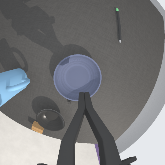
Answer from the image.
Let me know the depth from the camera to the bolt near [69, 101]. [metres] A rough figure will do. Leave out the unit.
0.20
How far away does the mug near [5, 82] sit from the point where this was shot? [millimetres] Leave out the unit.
89
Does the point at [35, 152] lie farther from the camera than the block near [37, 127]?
yes
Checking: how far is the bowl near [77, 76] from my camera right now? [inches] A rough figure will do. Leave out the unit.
7
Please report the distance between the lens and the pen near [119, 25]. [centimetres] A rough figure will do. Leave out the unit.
15
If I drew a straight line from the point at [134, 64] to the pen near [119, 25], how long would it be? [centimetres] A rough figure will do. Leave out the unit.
13
